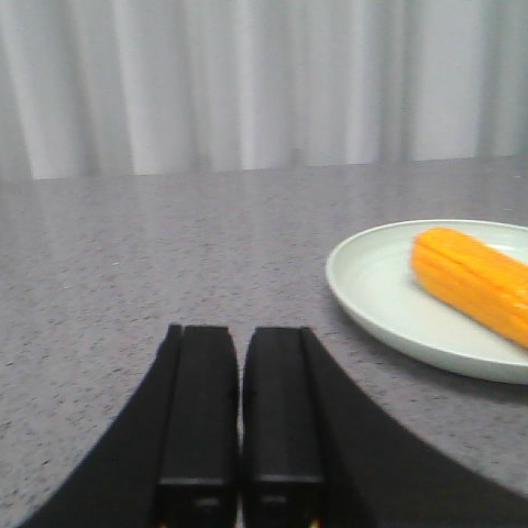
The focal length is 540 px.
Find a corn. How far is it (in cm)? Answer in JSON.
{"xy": [508, 296], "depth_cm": 30.5}
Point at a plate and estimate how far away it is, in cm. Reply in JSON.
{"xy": [369, 274], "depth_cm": 39.9}
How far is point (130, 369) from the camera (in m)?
0.318
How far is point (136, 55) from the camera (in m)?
0.660
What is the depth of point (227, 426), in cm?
8.3
